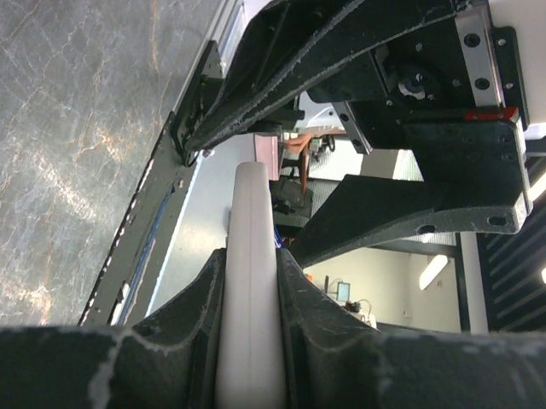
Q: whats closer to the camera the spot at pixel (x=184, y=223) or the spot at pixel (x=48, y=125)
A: The spot at pixel (x=48, y=125).
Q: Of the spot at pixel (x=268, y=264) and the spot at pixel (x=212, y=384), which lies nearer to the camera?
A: The spot at pixel (x=212, y=384).
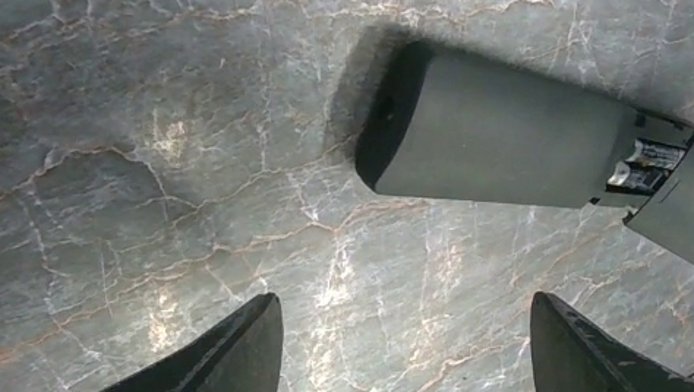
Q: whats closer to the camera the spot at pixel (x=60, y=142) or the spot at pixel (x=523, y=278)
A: The spot at pixel (x=60, y=142).
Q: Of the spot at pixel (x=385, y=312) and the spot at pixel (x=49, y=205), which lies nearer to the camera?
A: The spot at pixel (x=49, y=205).
